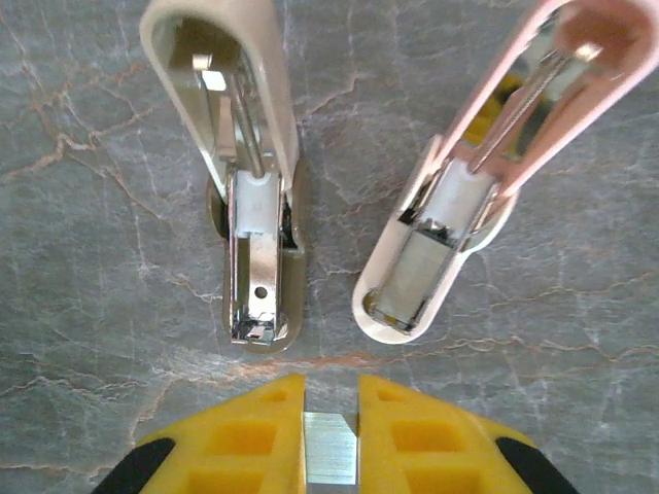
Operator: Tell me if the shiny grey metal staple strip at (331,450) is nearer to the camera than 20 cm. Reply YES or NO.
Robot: YES
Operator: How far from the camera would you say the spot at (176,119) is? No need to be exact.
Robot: By my estimate, the spot at (176,119) is 14 cm from the camera.
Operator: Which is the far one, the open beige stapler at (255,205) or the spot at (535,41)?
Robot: When the open beige stapler at (255,205) and the spot at (535,41) are compared by camera distance, the farther is the open beige stapler at (255,205).
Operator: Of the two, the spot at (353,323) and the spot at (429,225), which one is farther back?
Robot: Of the spot at (353,323) and the spot at (429,225), the one sitting further away is the spot at (353,323).
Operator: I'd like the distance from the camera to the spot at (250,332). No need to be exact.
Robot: The z-distance from the camera to the spot at (250,332) is 13 cm.
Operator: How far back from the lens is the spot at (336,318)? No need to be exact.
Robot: From the lens, the spot at (336,318) is about 14 cm away.
